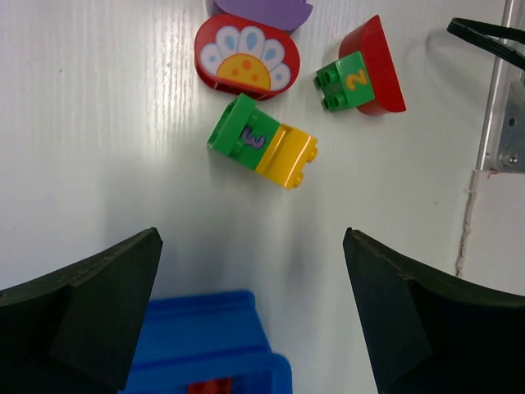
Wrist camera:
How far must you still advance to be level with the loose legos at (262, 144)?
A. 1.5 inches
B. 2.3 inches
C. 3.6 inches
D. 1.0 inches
B
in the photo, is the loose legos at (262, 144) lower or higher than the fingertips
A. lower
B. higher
B
